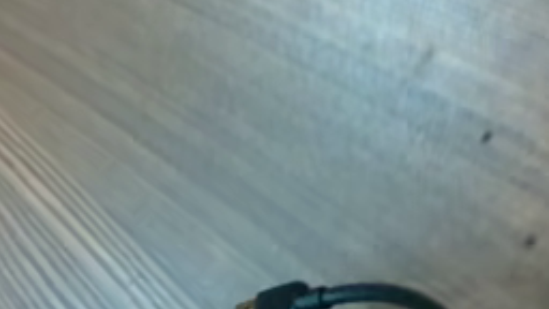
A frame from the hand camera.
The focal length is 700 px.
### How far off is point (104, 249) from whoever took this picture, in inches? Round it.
I'd say 13 inches.

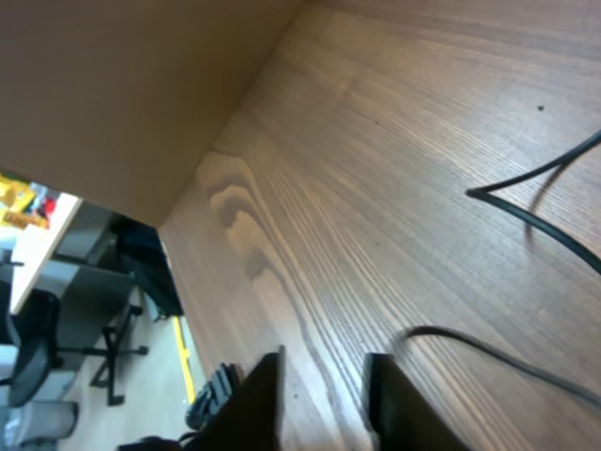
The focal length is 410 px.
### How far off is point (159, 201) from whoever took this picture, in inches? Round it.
I'd say 31 inches.

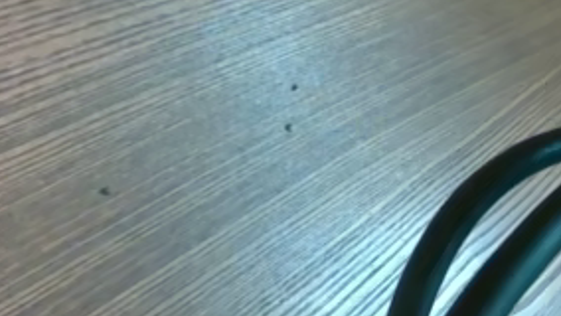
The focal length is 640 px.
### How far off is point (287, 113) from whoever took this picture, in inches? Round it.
I'd say 12 inches.

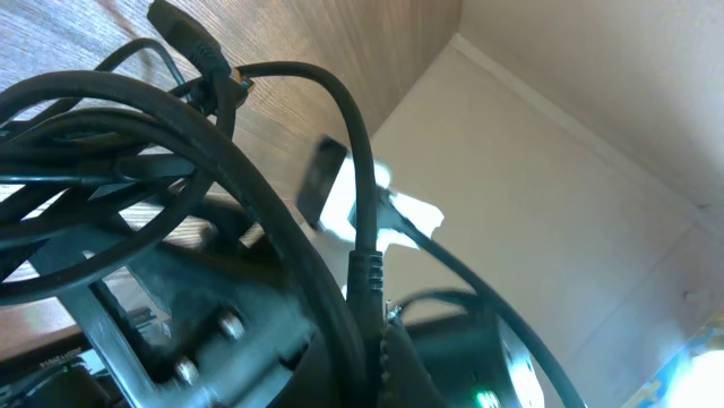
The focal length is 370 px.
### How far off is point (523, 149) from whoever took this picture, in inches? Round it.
I'd say 31 inches.

